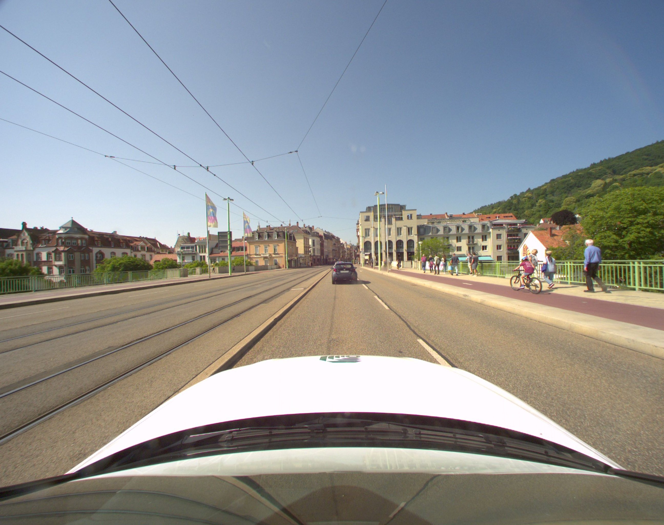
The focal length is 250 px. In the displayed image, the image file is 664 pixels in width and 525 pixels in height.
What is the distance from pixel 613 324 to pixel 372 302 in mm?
5966

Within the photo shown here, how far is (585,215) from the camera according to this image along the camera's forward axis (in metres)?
33.7

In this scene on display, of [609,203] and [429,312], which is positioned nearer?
[429,312]

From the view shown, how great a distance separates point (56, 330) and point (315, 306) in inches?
251

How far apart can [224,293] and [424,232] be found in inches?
2466

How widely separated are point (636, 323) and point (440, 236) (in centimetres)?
6545

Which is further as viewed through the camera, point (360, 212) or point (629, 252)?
point (360, 212)

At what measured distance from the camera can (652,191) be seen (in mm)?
28614

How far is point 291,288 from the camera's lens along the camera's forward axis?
46.7ft

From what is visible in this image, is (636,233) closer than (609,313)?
No

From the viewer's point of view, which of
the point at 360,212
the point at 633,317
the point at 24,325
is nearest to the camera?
the point at 633,317

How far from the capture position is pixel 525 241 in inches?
2172

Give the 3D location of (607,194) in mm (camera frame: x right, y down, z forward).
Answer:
(34931, -8465, 32002)

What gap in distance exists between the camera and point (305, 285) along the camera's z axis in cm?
1570

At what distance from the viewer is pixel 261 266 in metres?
57.4

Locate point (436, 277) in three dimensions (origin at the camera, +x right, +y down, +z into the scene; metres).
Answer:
(7.23, 1.17, 17.91)

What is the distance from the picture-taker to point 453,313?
7.10 meters

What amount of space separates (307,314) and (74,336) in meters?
5.08

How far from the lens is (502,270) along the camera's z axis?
15508 mm

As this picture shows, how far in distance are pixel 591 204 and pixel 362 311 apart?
43183mm

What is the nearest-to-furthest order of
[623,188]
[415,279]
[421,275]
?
[415,279]
[421,275]
[623,188]

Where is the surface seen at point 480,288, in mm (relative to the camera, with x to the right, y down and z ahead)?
(6247, 1188, 10784)

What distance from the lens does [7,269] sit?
31.4 metres
